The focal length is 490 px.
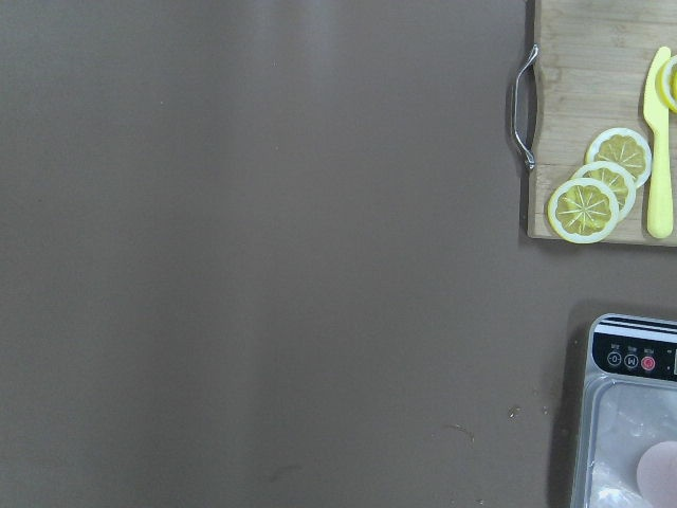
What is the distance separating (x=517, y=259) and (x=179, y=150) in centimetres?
32.9

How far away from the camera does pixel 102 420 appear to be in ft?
1.460

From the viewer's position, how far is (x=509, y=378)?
443mm

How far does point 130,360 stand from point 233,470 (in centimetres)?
13.6

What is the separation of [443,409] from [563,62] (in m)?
0.330

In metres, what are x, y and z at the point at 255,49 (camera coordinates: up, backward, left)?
(0.196, -0.465, 0.079)

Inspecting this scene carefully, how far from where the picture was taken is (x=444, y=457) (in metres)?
0.440

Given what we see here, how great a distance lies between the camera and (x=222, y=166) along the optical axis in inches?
18.05

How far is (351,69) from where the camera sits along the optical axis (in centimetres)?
46.3

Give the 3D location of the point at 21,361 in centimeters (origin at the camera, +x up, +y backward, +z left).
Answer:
(-9.6, -44.9, 29.0)

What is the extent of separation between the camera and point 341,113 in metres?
0.460

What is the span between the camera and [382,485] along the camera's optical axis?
439 millimetres

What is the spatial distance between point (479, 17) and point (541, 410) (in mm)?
367

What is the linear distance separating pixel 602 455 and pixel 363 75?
0.389 m

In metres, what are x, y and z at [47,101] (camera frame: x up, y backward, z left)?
(0.147, -0.464, 0.276)

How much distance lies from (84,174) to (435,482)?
1.403 feet

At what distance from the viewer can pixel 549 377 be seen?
0.442 meters

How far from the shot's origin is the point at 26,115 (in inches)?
18.23
